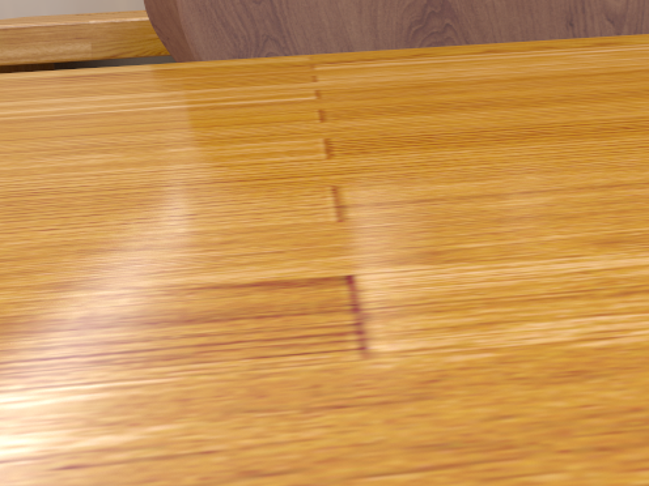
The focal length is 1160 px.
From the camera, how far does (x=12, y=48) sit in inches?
57.4

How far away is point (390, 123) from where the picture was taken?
0.22 metres

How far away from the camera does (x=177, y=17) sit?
121 centimetres

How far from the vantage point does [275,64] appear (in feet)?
1.32

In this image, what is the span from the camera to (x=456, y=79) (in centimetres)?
30

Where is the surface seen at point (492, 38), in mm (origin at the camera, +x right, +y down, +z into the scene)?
(89, -108, 602)

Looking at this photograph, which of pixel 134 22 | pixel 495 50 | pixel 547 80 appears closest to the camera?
pixel 547 80

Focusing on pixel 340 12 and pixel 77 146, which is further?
pixel 340 12

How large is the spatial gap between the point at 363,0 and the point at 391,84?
31 centimetres

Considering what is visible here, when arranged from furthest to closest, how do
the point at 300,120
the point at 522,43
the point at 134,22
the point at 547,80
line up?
the point at 134,22, the point at 522,43, the point at 547,80, the point at 300,120

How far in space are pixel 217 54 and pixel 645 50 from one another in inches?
10.9

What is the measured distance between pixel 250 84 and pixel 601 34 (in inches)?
13.0

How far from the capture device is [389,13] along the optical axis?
0.60 metres

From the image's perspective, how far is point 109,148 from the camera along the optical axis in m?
0.21

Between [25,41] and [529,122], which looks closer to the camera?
[529,122]

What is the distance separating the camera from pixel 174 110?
0.87 feet

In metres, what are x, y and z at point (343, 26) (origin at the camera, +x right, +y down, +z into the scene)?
(0.01, -0.11, 0.59)

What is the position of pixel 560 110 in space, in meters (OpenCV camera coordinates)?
(0.05, -0.03, 0.22)

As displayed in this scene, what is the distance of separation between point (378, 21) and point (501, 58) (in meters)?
0.24

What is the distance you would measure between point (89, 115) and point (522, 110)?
10 cm

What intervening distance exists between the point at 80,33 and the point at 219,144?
131 centimetres

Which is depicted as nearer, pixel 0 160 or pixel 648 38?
pixel 0 160

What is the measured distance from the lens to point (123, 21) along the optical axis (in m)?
1.45
